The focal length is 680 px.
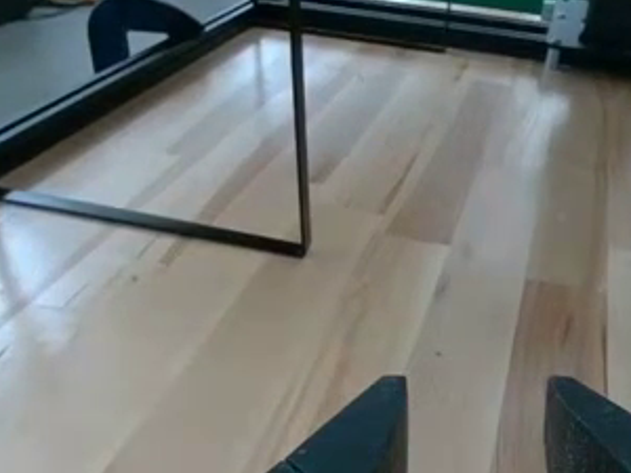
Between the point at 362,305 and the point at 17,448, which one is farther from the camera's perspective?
the point at 362,305

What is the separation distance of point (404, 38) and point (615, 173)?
0.33 metres

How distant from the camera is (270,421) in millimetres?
271

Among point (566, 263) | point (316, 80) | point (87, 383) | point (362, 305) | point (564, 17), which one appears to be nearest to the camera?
point (87, 383)

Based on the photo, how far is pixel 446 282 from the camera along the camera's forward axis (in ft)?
1.14

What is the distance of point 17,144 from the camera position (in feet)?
1.52

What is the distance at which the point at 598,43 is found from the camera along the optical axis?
0.65 m

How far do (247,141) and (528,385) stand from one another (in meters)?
0.29

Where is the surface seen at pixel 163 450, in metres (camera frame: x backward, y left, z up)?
(-0.259, 0.056, -0.080)

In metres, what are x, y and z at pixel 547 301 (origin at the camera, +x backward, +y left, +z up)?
(-0.334, -0.118, -0.033)

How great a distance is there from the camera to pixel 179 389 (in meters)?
0.29

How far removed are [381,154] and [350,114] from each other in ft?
0.24

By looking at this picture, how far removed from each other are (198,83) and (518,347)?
389mm

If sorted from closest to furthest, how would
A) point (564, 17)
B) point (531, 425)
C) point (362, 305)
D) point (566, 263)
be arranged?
point (531, 425) < point (362, 305) < point (566, 263) < point (564, 17)

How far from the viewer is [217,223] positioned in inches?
15.76

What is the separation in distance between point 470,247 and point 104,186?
22.4 centimetres

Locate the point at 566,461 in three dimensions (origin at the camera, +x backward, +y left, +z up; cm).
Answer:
(-8.6, -3.4, -3.0)

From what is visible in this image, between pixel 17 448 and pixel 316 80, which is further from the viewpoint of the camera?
pixel 316 80

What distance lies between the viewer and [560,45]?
64.9 cm

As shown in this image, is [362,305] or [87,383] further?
[362,305]

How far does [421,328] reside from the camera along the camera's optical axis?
316mm

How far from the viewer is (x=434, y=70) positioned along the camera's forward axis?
2.093 ft

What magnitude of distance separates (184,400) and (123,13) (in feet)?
1.50
